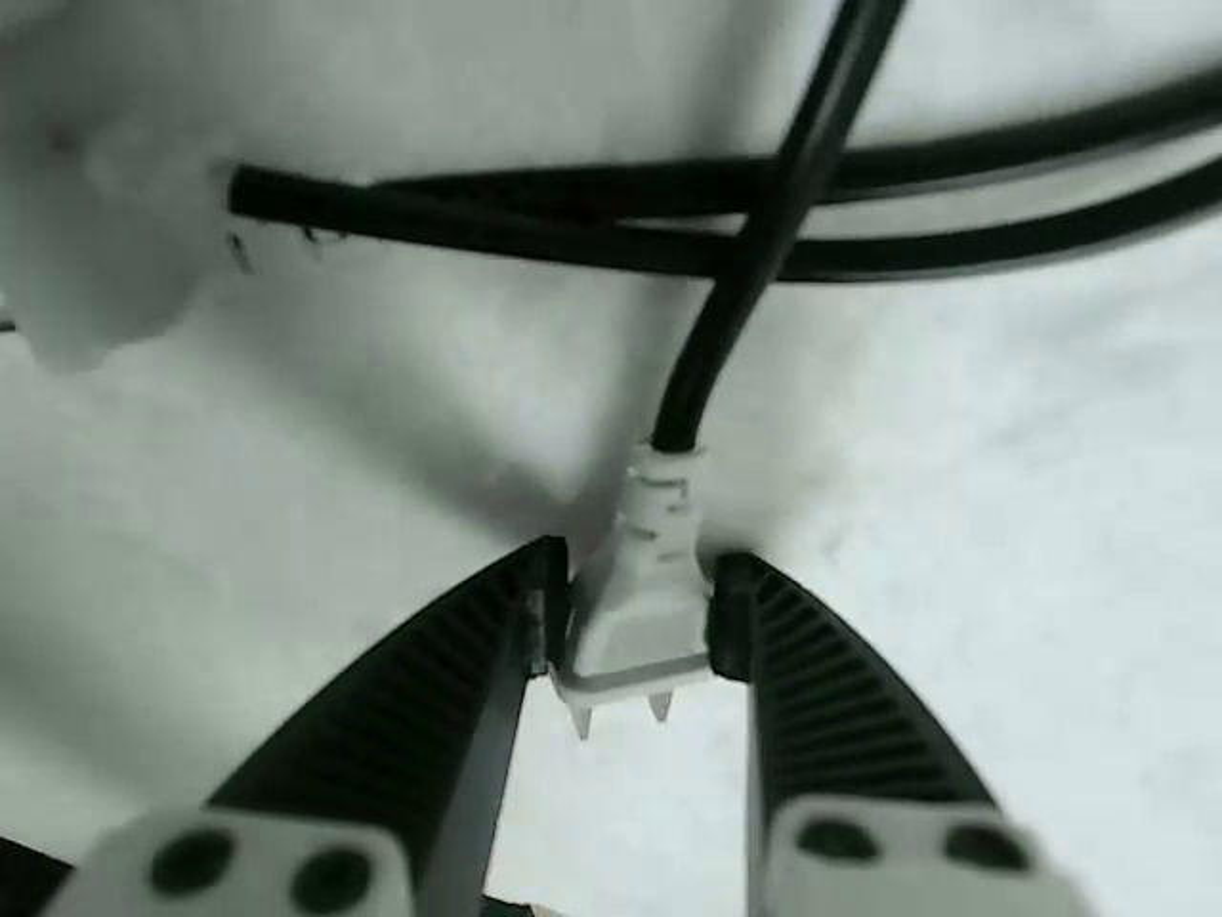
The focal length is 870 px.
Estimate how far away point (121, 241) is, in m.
0.098
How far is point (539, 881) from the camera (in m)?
0.195
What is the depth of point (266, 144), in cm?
9.1
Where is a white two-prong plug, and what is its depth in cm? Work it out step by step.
Pixel: (634, 595)
Edge pixels: (577, 589), (709, 589)
Size in the image = 709 - 577 = 132 px
Actual size ≈ 1.8 cm
Depth = focal length * actual size / size in the image = 870 * 1.8 / 132 = 11.9 cm
